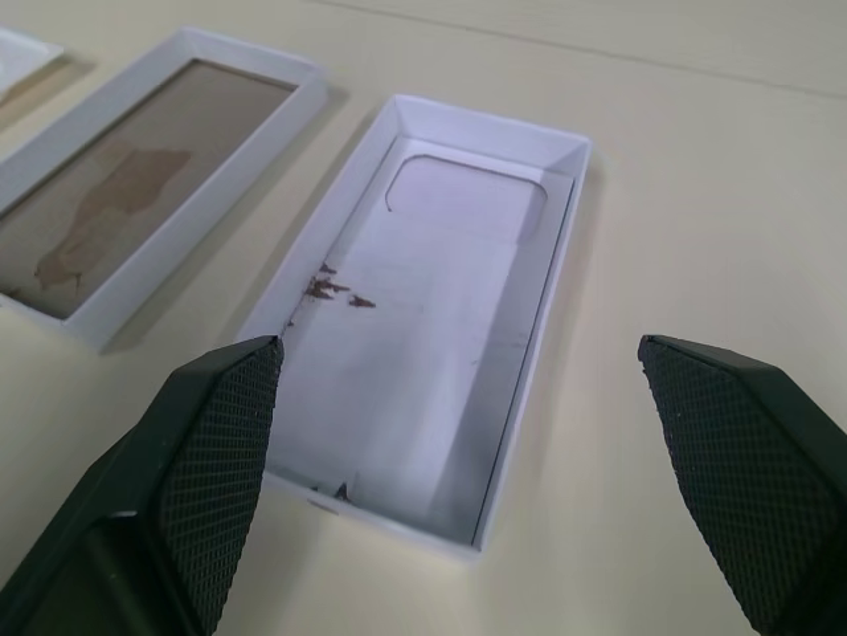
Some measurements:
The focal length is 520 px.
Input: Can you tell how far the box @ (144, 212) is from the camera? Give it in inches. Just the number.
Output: 8.9
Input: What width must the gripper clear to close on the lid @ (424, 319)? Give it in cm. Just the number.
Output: 10.1
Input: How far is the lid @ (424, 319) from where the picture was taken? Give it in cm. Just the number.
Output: 20.1
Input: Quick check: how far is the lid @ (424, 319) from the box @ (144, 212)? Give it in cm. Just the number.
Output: 13.3
